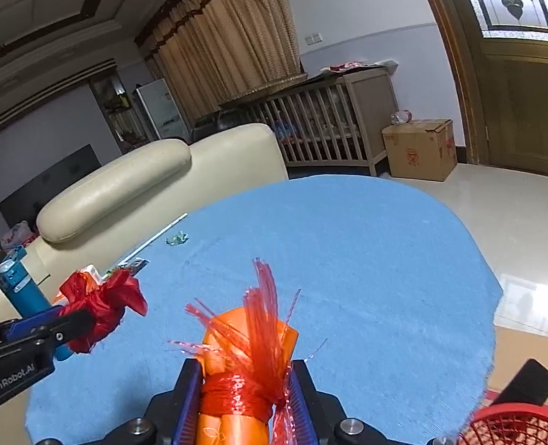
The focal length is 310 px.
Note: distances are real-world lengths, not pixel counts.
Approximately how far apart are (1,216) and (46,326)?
4669mm

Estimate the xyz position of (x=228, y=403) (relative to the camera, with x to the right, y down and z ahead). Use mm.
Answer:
(-14, 59, 89)

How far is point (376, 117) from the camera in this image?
7.111 ft

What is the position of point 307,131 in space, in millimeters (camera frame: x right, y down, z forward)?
(276, -732, 2428)

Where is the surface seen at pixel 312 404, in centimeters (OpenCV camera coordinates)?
(1.2, 5.1, 7.9)

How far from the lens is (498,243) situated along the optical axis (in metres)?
1.29

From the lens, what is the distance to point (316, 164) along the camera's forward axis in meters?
2.54

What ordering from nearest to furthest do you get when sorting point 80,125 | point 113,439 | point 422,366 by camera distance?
point 113,439 < point 422,366 < point 80,125

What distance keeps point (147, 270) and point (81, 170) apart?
4085mm

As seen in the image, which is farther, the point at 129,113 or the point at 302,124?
the point at 129,113

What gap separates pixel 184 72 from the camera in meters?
3.93

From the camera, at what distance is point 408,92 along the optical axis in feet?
7.43

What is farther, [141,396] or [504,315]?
[504,315]

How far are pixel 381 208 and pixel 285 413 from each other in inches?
20.66

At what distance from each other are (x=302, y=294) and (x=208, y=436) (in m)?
0.34

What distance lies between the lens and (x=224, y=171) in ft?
3.49

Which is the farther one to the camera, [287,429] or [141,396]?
[141,396]

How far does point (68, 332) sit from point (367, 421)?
0.26m

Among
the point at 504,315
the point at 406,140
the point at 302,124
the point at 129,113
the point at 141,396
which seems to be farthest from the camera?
the point at 129,113

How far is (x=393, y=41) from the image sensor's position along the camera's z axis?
2.09 metres

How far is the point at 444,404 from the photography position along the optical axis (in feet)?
0.70

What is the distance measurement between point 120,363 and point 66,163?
14.298 ft

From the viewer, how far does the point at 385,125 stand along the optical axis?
2258 mm
